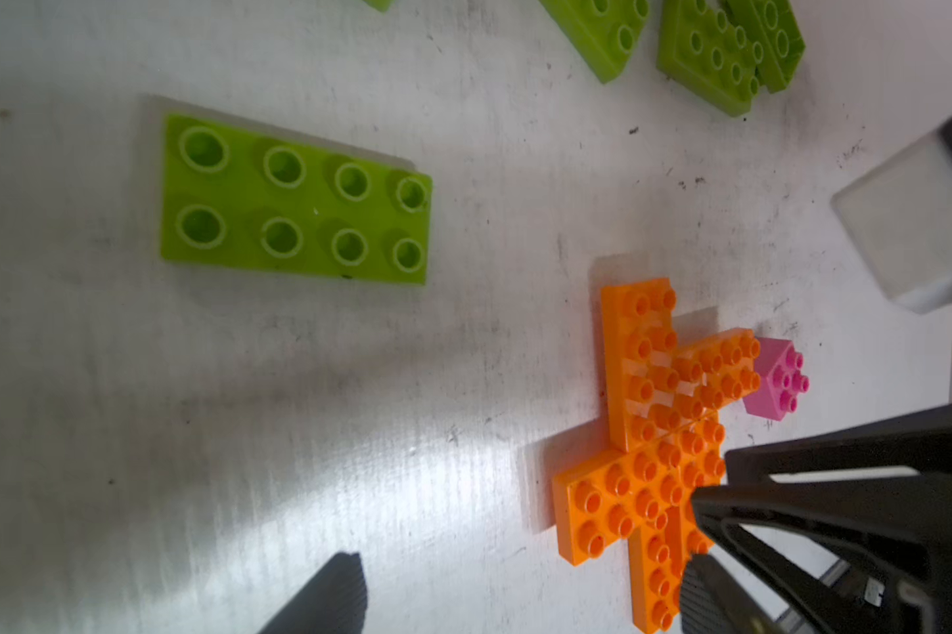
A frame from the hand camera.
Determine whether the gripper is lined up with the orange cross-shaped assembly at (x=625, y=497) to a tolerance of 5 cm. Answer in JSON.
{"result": false}

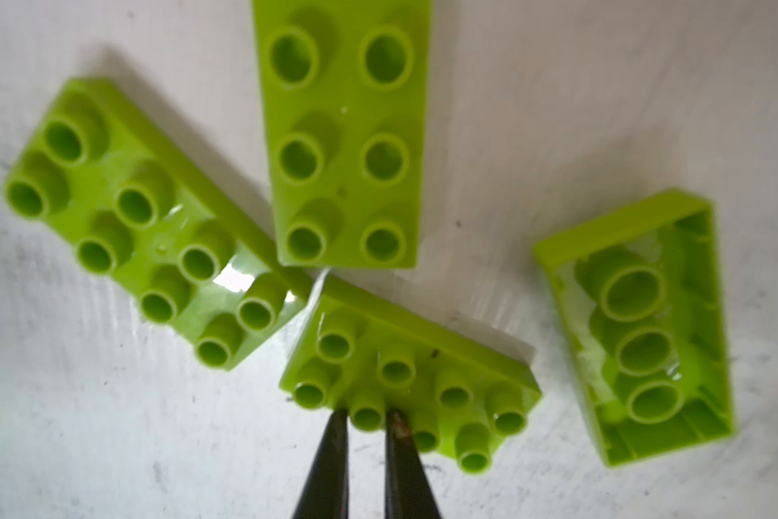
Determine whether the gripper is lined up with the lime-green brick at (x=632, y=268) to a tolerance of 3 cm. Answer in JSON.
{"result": false}

